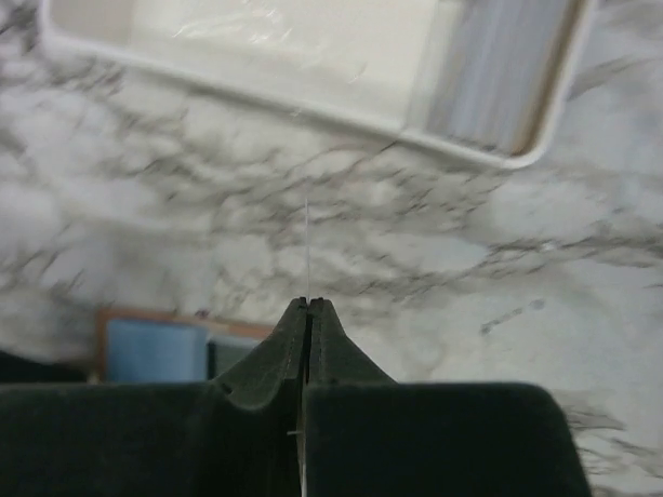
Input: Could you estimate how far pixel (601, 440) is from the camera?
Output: 10.9 inches
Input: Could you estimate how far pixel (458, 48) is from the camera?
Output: 10.0 inches
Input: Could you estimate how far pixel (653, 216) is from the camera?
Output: 10.0 inches
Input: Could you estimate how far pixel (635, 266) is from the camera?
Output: 10.2 inches
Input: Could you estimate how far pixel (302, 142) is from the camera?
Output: 10.9 inches
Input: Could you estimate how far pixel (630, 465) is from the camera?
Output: 10.9 inches
